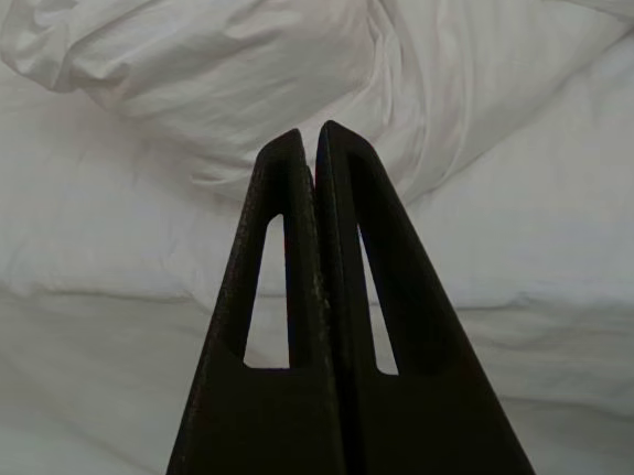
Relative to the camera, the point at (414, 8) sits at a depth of 45 cm.
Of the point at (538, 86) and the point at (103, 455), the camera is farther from the point at (103, 455).
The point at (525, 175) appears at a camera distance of 48 cm.
